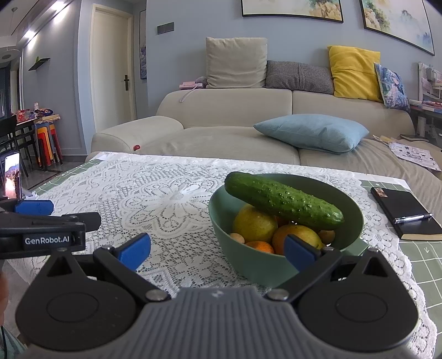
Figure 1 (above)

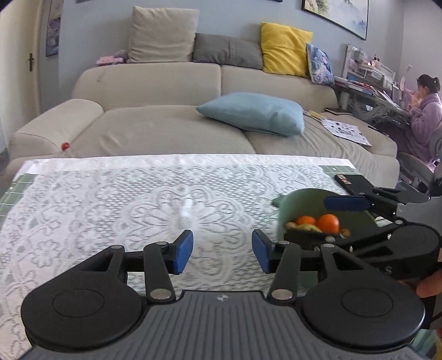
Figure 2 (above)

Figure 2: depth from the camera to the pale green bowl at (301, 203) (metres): 0.35
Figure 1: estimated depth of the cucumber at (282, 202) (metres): 0.23
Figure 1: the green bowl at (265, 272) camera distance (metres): 0.18
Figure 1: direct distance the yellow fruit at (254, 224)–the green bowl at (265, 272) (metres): 0.08
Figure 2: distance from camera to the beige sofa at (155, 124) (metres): 0.77
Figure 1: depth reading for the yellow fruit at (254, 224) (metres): 0.25
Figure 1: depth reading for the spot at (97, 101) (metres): 2.21
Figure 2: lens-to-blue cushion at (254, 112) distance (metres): 0.79
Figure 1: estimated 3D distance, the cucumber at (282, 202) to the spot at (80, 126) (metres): 2.62
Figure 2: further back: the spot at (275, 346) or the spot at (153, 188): spot at (153, 188)
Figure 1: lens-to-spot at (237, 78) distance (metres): 1.32
